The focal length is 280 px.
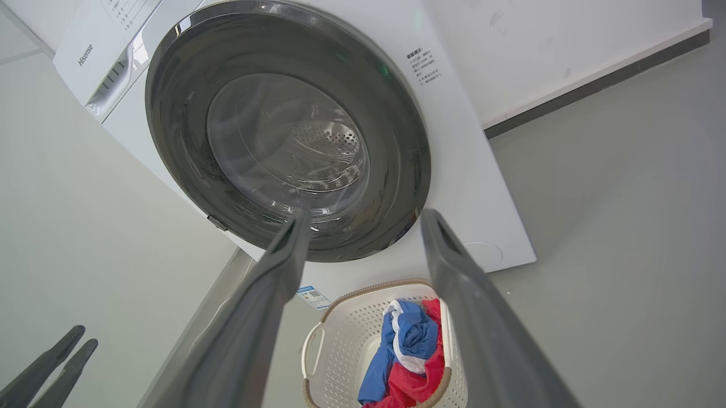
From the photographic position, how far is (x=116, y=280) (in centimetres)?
101.1

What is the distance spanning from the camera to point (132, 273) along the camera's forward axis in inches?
41.67

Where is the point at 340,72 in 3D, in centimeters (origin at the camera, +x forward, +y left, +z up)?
(36.0, 2.6, 16.6)

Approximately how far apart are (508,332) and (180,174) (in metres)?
0.607

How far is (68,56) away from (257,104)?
33.3cm

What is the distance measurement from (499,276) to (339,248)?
372 millimetres

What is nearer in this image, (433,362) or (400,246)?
(433,362)

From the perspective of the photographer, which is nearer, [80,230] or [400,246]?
[400,246]

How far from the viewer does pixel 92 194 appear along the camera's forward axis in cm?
101.0

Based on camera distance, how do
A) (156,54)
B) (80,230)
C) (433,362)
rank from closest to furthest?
(156,54) → (433,362) → (80,230)

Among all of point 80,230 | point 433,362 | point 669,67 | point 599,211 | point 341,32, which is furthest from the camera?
point 80,230

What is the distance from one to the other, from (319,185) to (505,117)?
29.41 inches

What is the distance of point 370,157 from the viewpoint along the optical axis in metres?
0.458

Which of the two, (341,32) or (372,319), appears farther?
(372,319)

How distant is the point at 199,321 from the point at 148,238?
1.377 ft

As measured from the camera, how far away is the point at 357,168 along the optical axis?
528 millimetres

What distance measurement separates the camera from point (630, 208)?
56.9 centimetres

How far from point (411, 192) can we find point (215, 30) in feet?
1.135

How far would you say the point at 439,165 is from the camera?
0.463m

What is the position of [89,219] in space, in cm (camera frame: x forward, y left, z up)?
(98.4, 97.7, -6.7)

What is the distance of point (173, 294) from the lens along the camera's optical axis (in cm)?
116.3

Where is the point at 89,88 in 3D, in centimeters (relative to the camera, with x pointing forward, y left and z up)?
(47.4, 47.3, 19.9)

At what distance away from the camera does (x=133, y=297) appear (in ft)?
3.407
